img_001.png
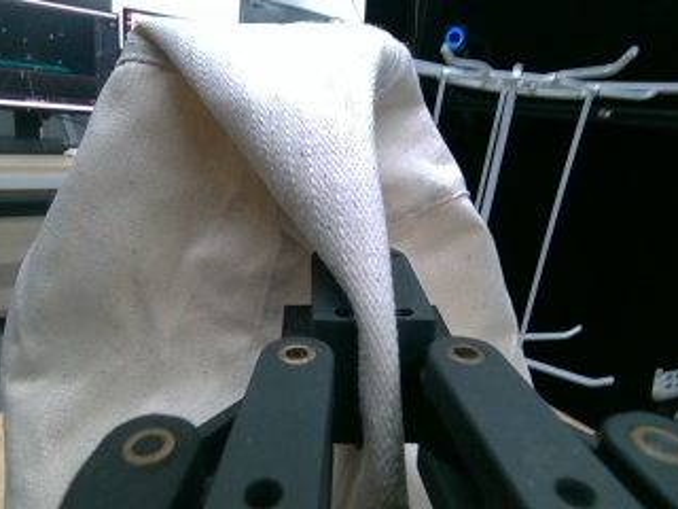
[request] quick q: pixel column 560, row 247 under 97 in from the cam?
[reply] yes
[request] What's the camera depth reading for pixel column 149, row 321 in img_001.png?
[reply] The camera is 5.4 in from pixel column 149, row 321 in img_001.png.
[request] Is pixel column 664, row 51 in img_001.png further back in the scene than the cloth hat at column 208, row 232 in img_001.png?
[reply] yes
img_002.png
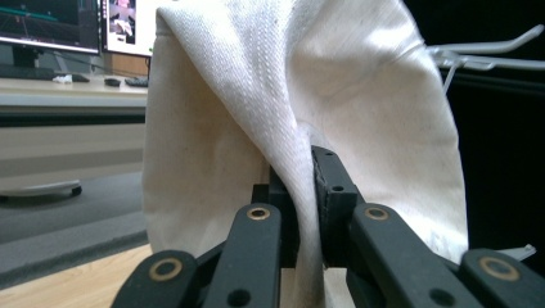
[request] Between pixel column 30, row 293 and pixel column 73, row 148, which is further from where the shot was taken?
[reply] It would be pixel column 73, row 148.
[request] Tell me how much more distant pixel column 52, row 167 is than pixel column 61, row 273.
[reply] The gap is 28.7 in.
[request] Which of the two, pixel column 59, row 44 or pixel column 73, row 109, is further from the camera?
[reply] Pixel column 59, row 44 sits farther back.
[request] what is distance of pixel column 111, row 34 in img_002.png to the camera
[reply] 57.4 in or so.
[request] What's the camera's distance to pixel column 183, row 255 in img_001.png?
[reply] Roughly 5.6 in.
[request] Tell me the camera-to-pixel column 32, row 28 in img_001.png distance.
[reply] Pixel column 32, row 28 in img_001.png sits about 56.7 in away.
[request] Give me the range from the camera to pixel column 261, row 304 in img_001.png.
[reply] Pixel column 261, row 304 in img_001.png sits about 6.0 in away.
